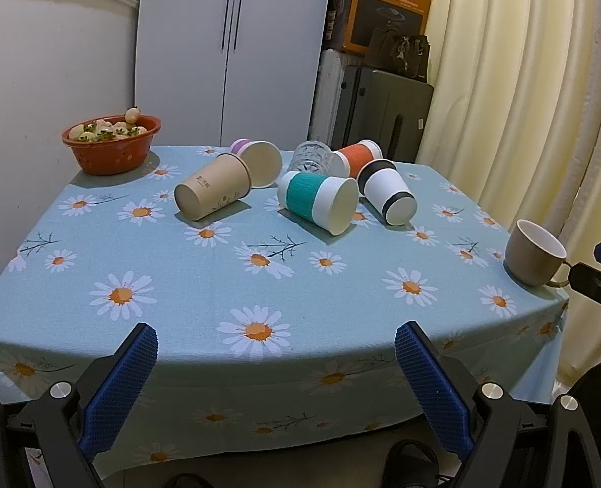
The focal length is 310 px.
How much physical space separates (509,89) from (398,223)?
37.06 inches

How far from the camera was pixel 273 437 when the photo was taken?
345 millimetres

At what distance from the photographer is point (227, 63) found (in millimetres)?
1430

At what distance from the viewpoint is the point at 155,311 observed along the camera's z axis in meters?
0.250

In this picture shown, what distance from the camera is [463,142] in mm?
1142

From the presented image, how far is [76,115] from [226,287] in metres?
1.021

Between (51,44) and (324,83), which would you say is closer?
(51,44)

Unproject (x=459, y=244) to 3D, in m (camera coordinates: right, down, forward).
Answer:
(0.252, 0.001, 0.448)

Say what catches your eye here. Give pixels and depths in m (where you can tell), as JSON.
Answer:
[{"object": "table", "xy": [186, 307], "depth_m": 0.263}, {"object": "teal sleeve", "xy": [303, 195], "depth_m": 0.393}, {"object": "clear glass", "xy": [311, 157]}, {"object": "orange sleeve", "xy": [359, 157]}, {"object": "brown paper cup", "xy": [213, 192], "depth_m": 0.366}, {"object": "pink band", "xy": [239, 145]}]

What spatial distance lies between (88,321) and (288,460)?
49.1 cm

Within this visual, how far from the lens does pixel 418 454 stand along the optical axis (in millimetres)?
502

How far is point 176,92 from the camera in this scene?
1.449 metres

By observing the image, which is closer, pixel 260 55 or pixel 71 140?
pixel 71 140

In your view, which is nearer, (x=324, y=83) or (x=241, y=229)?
(x=241, y=229)

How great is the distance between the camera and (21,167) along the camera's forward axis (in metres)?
0.535

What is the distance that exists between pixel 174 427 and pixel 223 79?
1.648 metres

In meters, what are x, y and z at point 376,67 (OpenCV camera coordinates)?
(0.359, -0.802, 1.231)

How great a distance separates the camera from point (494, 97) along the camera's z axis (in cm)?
95.4
